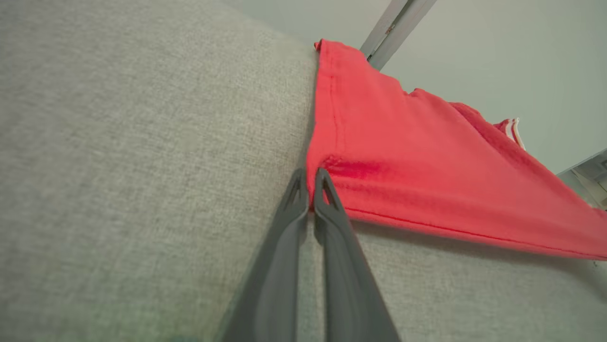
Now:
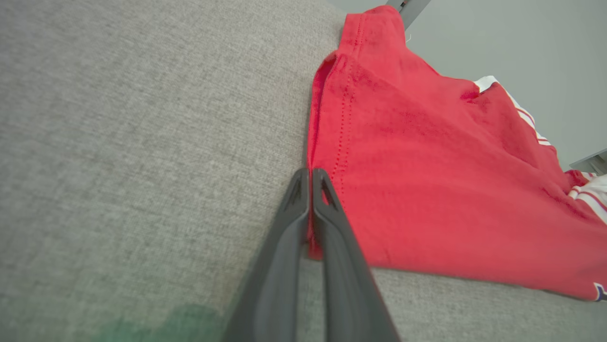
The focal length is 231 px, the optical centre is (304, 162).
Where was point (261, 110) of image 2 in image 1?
[251, 212]
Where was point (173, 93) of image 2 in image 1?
[151, 213]
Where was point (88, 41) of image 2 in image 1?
[51, 159]
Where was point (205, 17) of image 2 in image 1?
[186, 102]
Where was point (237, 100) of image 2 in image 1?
[225, 205]
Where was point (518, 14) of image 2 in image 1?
[494, 42]
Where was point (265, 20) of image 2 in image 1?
[251, 93]
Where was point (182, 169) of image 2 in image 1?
[164, 318]
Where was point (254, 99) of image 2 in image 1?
[244, 199]
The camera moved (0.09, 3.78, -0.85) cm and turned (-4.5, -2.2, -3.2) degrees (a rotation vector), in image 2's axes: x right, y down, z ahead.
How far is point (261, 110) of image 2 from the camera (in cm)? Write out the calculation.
Match in image 1: (251, 212)
Lens distortion: small
With the camera's turn undone = (251, 212) rotated by (4.5, 2.2, 3.2) degrees = (259, 190)
Parallax in y = 190 - 110 = 80 px
Pixels from centre = 190 - 162 = 28 px
Depth = (focal length * move down - pixels from centre * move ahead) / parallax = (231 * 3.78 - 28 * (-0.85)) / 80 = (873.18 - (-23.8)) / 80 = 896.98 / 80 = 11.2 cm
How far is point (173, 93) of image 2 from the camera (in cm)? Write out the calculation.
Match in image 1: (151, 213)
Lens distortion: small
With the camera's turn undone = (151, 213) rotated by (4.5, 2.2, 3.2) degrees = (163, 185)
Parallax in y = 185 - 93 = 92 px
Pixels from centre = 185 - 162 = 23 px
Depth = (focal length * move down - pixels from centre * move ahead) / parallax = (231 * 3.78 - 23 * (-0.85)) / 92 = (873.18 - (-19.55)) / 92 = 892.73 / 92 = 9.7 cm
